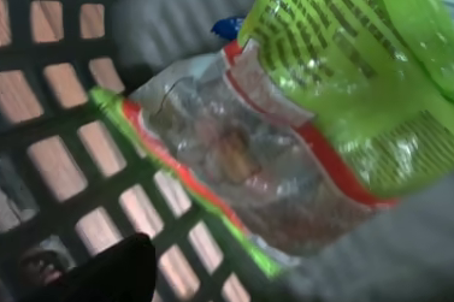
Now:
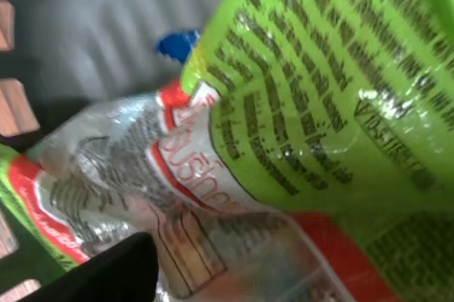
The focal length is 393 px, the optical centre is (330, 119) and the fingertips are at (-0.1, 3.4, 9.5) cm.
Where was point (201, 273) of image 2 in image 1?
[245, 171]
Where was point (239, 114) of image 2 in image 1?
[274, 49]
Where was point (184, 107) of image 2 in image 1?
[239, 54]
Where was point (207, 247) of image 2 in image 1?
[248, 154]
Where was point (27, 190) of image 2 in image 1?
[134, 120]
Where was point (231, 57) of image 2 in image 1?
[268, 21]
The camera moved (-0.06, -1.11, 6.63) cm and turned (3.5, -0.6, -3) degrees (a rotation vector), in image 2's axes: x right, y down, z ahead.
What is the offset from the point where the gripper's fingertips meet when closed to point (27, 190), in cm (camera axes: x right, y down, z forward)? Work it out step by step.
Match in image 1: (134, 120)
Lens distortion: small
Corrected for the turn = (134, 120) rotated by (-3.5, 0.6, 3) degrees = (138, 134)
Disparity in x = 138 − 27 = 111 px
Pixels from centre = 138 − 330 = -192 px
Depth = (focal length × move right − pixels from centre × move ahead) ÷ disparity = (393 × (-0.06) − (-192) × 6.63) ÷ 111 = (-23.58 − (-1272.96)) ÷ 111 = 1249.38 ÷ 111 = 11.3 cm
Right of the camera ≈ -8.9 cm
Down from the camera ≈ 2.1 cm
Offset = (right, down, depth) − fingertips = (-8.9, 2.1, 11.3) − (-0.1, 3.4, 9.5) = (-8.8, -1.3, 1.8) cm
Is that point where the fingertips would close? no
